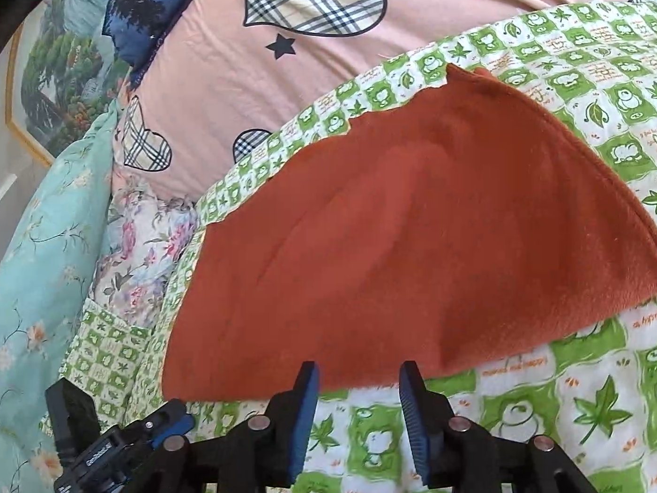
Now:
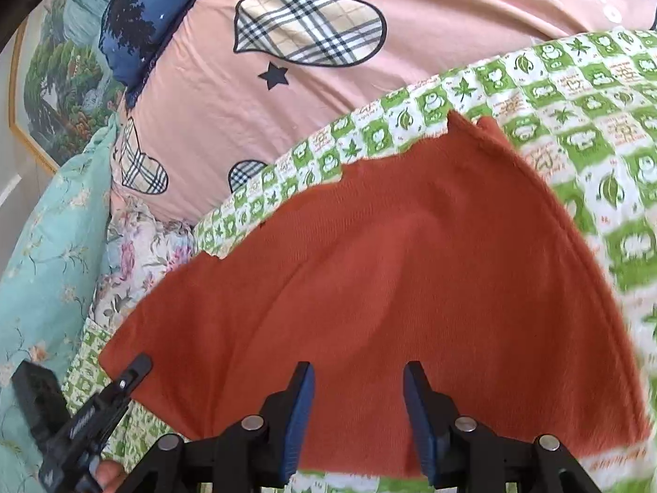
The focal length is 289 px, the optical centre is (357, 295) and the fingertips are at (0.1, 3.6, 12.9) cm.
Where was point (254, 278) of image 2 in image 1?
[259, 233]
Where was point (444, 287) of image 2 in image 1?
[454, 199]
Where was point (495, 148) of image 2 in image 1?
[491, 85]
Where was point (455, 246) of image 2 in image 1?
[460, 168]
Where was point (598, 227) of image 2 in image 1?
[589, 142]
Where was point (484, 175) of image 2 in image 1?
[482, 109]
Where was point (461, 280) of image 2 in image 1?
[469, 192]
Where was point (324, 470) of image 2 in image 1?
[346, 388]
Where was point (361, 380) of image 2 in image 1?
[376, 297]
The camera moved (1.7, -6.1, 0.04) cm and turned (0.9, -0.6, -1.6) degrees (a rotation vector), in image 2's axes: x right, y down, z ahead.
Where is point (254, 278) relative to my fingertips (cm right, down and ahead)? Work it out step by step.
Match in image 1: (259, 233)
Lens distortion: too large to triangulate
Estimated depth ≈ 30.1 cm
Right of the camera ≈ -11.2 cm
Down from the camera ≈ -1.9 cm
From the fingertips = (right, down, depth) - fingertips = (-11.2, -1.9, 30.1) - (0.1, 3.6, 12.9) = (-11.3, -5.5, 17.2) cm
Between the fingers? no
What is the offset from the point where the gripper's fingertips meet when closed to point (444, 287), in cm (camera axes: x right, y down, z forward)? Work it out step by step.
Match in image 1: (454, 199)
Lens distortion: too large to triangulate
Estimated depth ≈ 19.2 cm
Right of the camera ≈ 6.0 cm
Down from the camera ≈ -0.5 cm
From the fingertips = (right, down, depth) - fingertips = (6.0, -0.5, 19.2) - (0.1, 3.6, 12.9) = (5.9, -4.1, 6.3) cm
Between the fingers? no
